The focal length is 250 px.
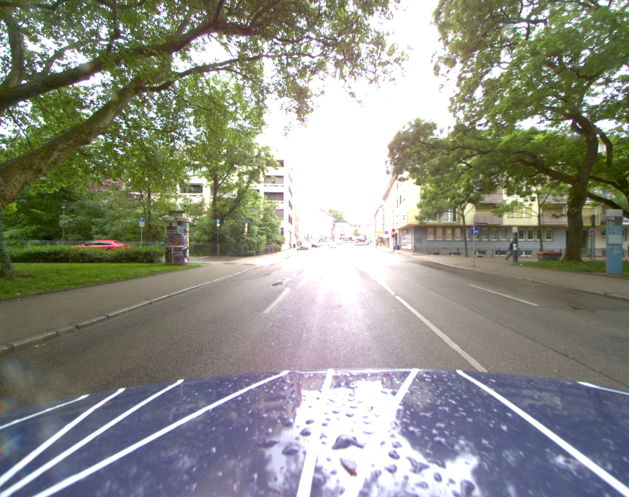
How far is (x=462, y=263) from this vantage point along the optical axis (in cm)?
1858

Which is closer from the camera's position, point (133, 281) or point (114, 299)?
point (114, 299)

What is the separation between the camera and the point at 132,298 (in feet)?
25.5

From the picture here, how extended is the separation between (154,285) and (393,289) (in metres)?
8.86

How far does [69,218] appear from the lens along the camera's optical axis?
89.7 ft

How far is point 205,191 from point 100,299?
36233 mm

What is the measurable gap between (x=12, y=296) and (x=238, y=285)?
567cm

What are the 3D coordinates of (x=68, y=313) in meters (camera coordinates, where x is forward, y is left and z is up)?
(6.22, 5.64, -1.49)

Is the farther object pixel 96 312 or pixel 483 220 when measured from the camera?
pixel 483 220

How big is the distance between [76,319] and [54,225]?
32.6 m

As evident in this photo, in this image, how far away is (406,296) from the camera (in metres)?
7.27

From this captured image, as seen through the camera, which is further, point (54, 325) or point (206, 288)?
point (206, 288)

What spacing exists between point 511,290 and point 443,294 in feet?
10.1

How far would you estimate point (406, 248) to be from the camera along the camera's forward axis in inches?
1578

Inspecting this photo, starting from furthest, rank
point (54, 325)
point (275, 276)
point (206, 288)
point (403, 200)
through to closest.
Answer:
point (403, 200) → point (275, 276) → point (206, 288) → point (54, 325)

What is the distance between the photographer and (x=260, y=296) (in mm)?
7973

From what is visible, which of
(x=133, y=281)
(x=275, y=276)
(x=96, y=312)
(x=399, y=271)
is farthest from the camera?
(x=399, y=271)

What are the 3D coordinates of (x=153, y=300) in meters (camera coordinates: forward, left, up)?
(7.62, 4.61, -1.49)

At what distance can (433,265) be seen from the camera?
1722 centimetres

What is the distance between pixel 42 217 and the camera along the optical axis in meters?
26.6

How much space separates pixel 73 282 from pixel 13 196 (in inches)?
121

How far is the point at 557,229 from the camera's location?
32699mm

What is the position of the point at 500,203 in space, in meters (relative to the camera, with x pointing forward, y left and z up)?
(31.77, -25.09, 6.10)
